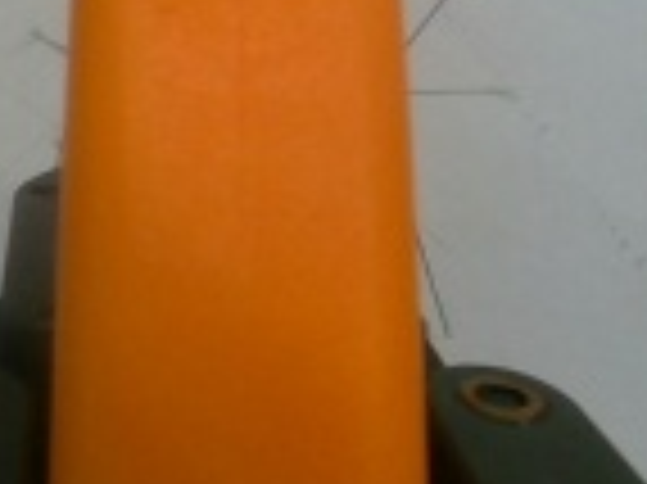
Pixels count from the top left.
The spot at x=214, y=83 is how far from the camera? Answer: 2.9 in
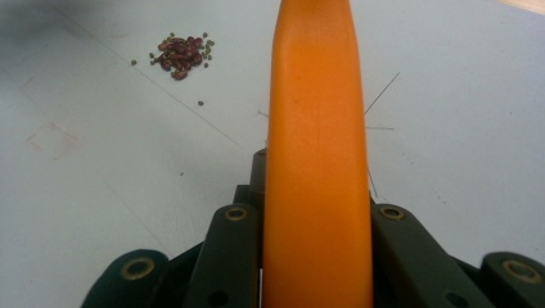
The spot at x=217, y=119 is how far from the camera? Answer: 9.6 in
